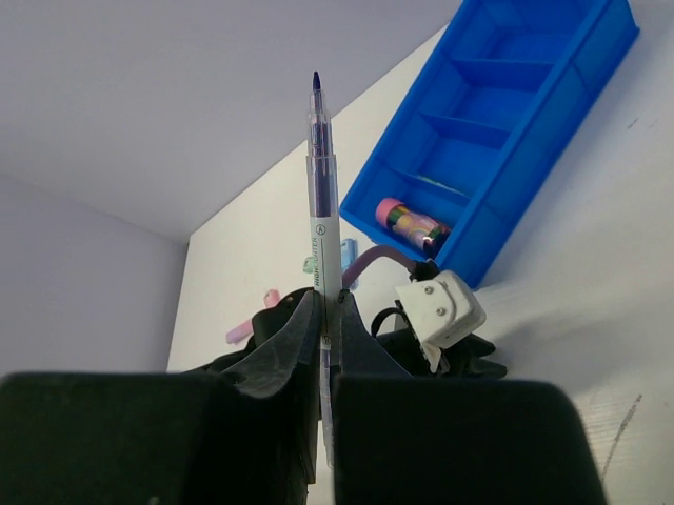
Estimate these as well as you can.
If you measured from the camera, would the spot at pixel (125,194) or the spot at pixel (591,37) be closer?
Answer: The spot at pixel (591,37)
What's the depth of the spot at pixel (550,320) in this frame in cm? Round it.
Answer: 40 cm
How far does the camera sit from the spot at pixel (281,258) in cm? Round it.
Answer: 77 cm
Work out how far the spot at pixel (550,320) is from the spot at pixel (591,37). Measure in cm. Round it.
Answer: 28 cm
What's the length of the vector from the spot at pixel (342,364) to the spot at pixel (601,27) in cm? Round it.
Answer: 47 cm
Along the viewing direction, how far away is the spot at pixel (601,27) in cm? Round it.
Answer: 40 cm
